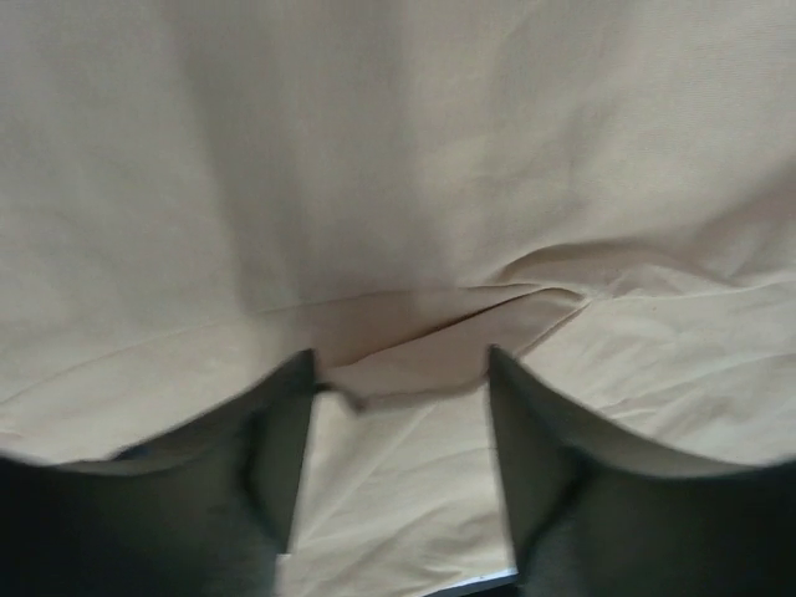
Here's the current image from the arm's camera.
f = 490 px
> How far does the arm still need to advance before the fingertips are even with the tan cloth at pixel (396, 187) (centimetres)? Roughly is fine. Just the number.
4
